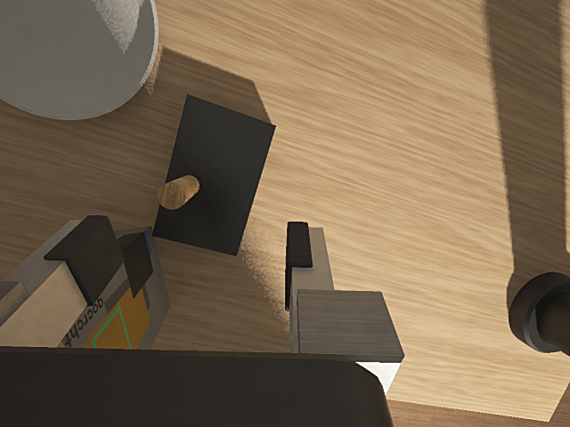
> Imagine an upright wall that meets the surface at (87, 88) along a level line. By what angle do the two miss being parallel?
90 degrees
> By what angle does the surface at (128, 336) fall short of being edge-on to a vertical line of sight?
0 degrees
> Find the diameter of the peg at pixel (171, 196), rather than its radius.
1.5 cm
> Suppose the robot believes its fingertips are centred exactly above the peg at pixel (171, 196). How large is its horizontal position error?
2.5 cm
